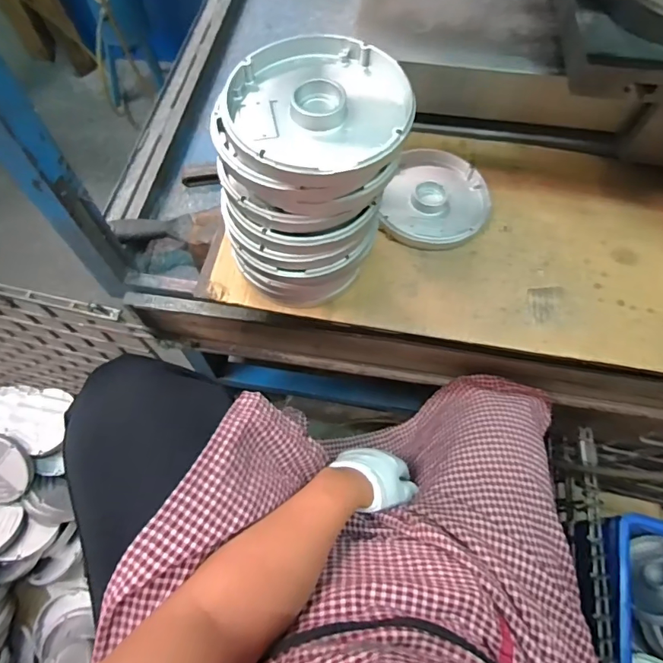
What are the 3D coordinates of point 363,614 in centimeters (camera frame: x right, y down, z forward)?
(2.6, 23.3, 39.4)

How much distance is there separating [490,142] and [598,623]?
69.4 centimetres

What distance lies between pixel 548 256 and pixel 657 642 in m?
0.70

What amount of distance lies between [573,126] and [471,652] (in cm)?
59.3

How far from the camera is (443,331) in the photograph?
500mm

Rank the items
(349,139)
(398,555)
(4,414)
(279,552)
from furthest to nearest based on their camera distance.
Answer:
1. (4,414)
2. (398,555)
3. (279,552)
4. (349,139)

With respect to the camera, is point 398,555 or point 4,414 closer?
point 398,555

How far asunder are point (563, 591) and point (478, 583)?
0.362 feet

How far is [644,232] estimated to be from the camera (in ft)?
1.83

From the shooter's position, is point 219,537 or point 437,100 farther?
point 437,100

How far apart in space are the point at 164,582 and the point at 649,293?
1.862 feet

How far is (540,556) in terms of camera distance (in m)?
0.49

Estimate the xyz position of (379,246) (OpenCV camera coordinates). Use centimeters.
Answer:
(5.7, -10.1, 54.4)

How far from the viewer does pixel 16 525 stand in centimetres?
89.7

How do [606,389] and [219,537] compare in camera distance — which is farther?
[606,389]

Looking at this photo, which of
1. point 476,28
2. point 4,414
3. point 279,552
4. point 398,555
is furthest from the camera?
point 4,414

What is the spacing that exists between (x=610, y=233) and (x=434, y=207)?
8.40 inches

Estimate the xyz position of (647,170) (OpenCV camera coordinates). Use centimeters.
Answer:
(39.9, -20.4, 58.8)

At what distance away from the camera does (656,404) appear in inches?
28.30

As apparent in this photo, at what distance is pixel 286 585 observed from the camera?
374mm

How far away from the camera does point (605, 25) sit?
0.44 metres

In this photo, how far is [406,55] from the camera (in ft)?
1.82

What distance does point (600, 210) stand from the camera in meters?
0.57
